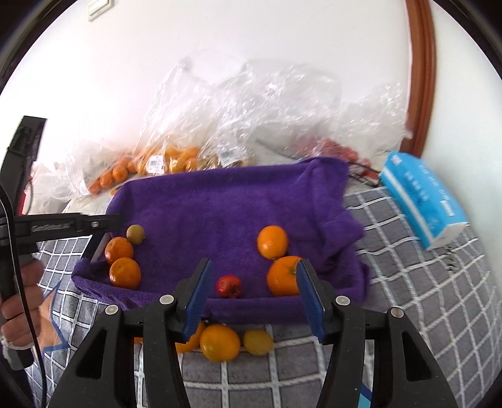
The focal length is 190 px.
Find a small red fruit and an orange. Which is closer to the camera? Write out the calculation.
Small red fruit: pixel (229, 285), depth ≈ 16.6 cm
Orange: pixel (272, 243), depth ≈ 19.2 cm
Compare the depths: 16.6 < 19.2
Closer: small red fruit
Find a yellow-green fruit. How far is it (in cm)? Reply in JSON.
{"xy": [259, 342], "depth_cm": 13.3}
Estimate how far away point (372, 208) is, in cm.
24.1
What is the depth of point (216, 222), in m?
0.25
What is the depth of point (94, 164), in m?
0.29
